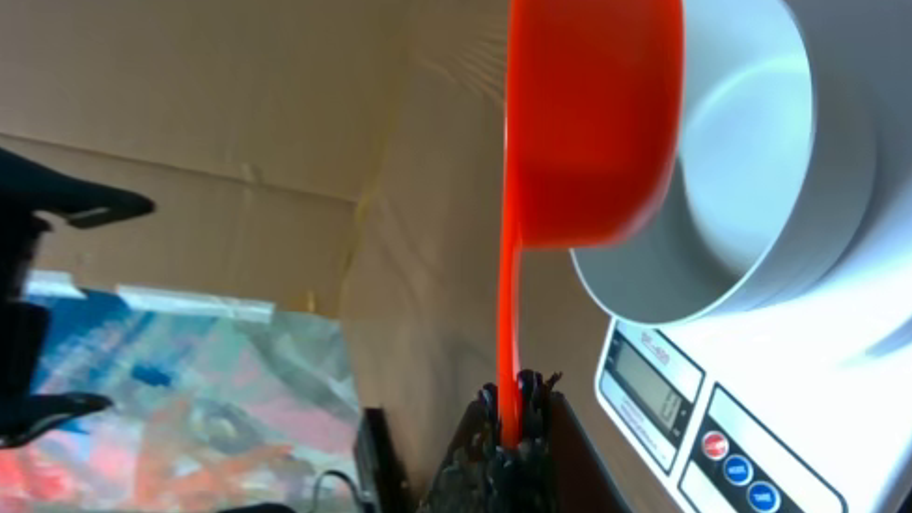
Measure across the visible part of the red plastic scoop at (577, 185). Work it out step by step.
Real size ≈ 3.0 cm
Edge pixels: (505, 183), (665, 189)
Apparent size = √((665 − 505)² + (189 − 183)²) = 160 px
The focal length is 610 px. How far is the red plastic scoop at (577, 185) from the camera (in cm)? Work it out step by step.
Distance from the camera = focal length × real size ÷ apparent size = 610 × 3.0 ÷ 160 = 11.4 cm
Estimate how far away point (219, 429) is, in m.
1.08
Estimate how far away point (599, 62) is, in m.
0.10
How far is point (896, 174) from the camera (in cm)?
17.9
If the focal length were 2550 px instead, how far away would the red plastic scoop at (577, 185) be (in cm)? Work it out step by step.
Distance from the camera = focal length × real size ÷ apparent size = 2550 × 3.0 ÷ 160 = 47.8 cm
